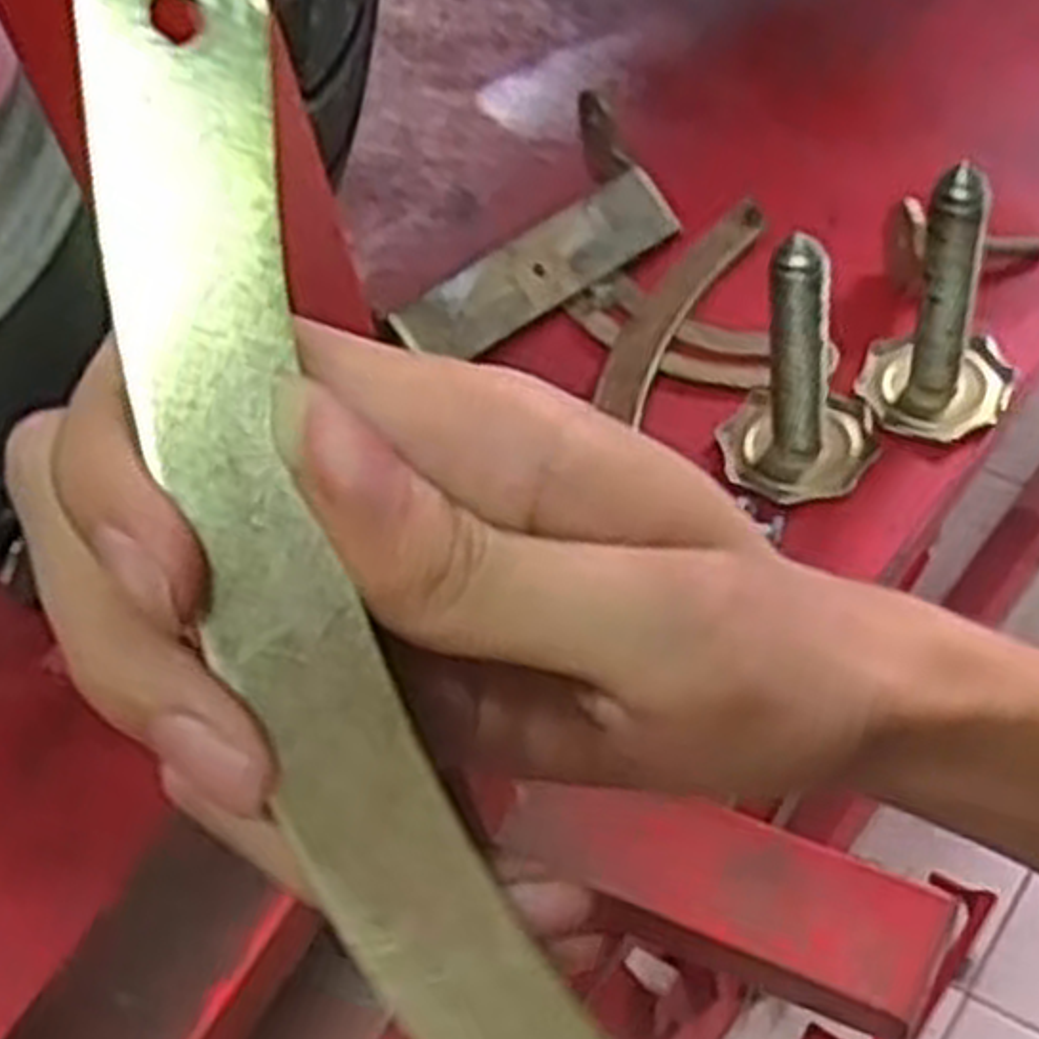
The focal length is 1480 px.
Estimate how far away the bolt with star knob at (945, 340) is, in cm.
50.3
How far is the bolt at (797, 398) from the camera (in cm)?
49.4
